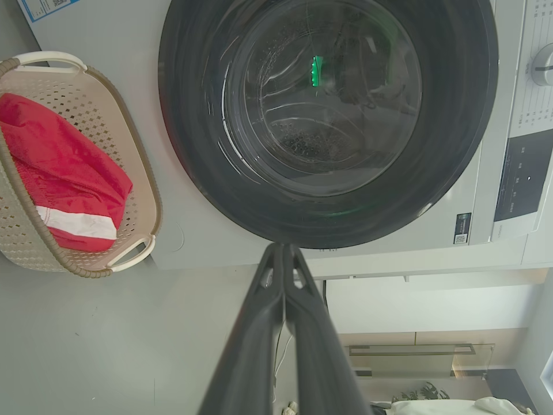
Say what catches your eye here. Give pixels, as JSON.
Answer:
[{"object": "white washing machine", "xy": [491, 189]}, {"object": "red clothes", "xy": [59, 167]}]

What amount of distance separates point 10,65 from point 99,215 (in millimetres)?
205

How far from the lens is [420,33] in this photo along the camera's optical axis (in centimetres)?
37.8

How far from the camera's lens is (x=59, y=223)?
14.34 inches

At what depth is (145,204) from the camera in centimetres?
48.6

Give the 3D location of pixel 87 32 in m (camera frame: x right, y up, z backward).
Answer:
(-0.284, 0.264, -0.424)

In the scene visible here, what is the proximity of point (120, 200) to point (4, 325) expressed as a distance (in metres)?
0.265

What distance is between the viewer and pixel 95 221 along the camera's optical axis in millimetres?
403

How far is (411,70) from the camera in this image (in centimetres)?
42.0

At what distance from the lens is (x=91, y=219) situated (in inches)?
15.68

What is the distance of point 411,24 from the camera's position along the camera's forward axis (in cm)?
37.9

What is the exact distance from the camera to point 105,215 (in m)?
0.420

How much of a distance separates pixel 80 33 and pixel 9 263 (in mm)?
373

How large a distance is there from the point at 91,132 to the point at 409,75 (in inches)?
19.55

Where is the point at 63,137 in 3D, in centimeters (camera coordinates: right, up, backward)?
(-28.5, 9.4, -37.6)
